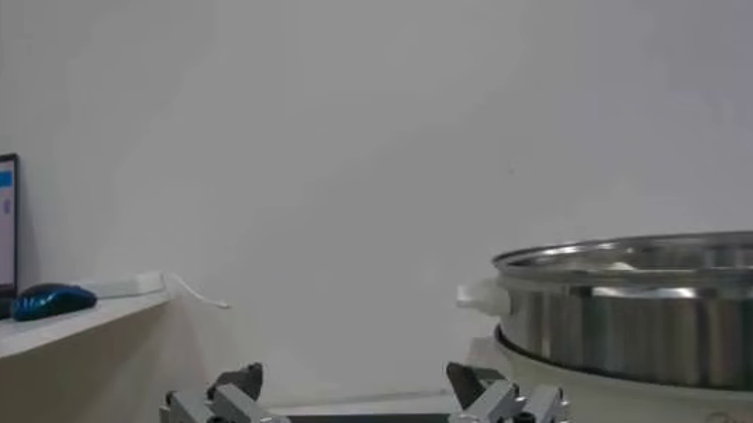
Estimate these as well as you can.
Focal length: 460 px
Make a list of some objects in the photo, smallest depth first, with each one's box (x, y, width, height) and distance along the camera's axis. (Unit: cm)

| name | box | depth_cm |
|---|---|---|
| blue computer mouse | [11, 284, 86, 36] | 48.7 |
| white power strip | [76, 271, 90, 28] | 64.4 |

